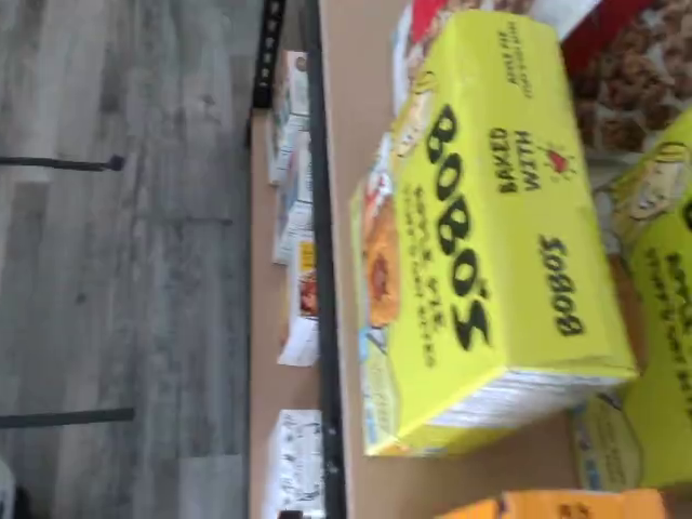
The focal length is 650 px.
**Estimate how far from the lens the green box seen at column 487, row 239 is. No need to be exact.**
22 cm

**Depth estimate for the spot at column 604, row 178, please. No need to be exact.**
37 cm

**What distance is the spot at column 307, row 282 from the camera at? No need to be exact.**
87 cm

**Farther one, the spot at column 464, row 134 or the spot at column 90, row 49?**
the spot at column 90, row 49

**From the camera's point of view, is the spot at column 39, row 78 more than 65 cm away? Answer yes or no.**
yes

